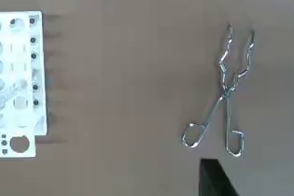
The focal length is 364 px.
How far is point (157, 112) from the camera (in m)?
0.65
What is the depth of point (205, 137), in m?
0.65
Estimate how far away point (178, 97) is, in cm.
64.1
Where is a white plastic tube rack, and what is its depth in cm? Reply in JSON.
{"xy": [11, 83], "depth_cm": 54.8}
